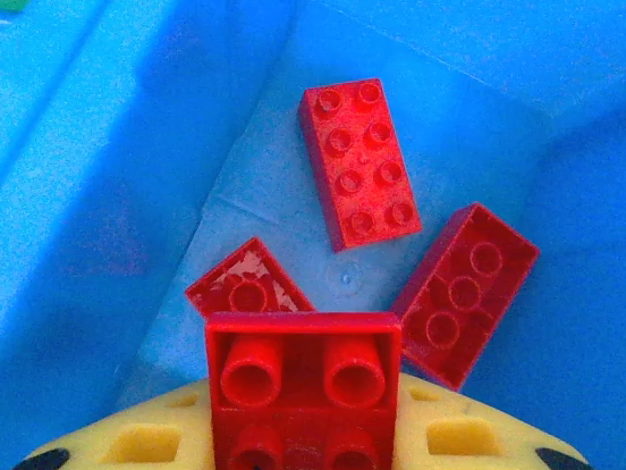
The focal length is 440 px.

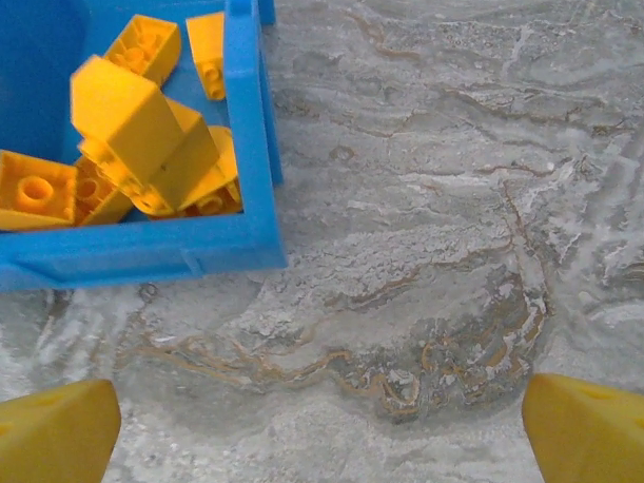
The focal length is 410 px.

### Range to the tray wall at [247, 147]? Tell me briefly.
0.147 m from the camera.

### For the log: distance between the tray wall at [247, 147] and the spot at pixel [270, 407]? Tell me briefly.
Estimated: 0.122 m.

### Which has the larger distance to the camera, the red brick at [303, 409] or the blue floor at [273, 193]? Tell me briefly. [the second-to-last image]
The blue floor, by depth.

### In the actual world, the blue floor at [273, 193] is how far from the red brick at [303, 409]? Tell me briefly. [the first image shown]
Close to 0.125 m.

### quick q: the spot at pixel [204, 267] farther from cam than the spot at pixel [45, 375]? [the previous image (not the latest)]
yep

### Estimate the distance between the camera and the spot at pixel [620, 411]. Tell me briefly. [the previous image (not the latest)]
0.120 m, roughly.

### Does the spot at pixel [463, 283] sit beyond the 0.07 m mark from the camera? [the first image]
yep

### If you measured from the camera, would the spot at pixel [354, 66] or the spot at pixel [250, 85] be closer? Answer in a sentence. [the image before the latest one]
The spot at pixel [250, 85] is closer.

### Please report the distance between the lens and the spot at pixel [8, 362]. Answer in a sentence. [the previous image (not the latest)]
The camera is 0.069 m from the spot at pixel [8, 362].

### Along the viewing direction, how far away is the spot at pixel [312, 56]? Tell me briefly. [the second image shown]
Estimated at 0.284 m.

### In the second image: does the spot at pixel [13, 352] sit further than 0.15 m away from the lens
yep

